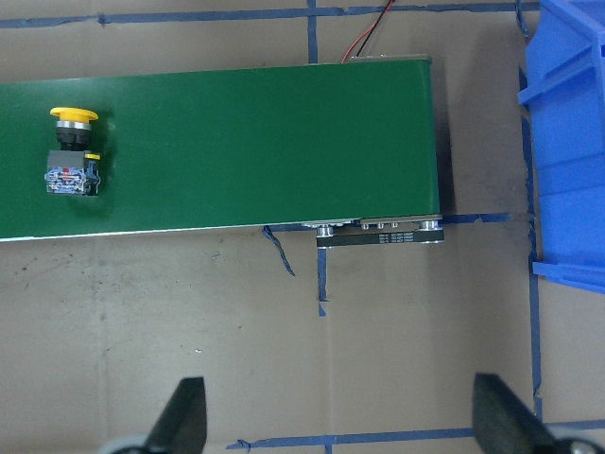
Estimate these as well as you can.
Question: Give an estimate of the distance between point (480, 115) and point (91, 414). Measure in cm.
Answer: About 54.6 cm.

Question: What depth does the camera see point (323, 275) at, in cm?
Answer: Roughly 49.0 cm from the viewpoint.

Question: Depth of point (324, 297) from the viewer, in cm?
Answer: I'd say 49.0 cm.

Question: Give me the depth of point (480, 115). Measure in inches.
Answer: Somewhere near 19.5 in.

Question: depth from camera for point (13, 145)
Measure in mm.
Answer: Around 418 mm.

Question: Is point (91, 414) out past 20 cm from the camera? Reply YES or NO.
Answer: YES

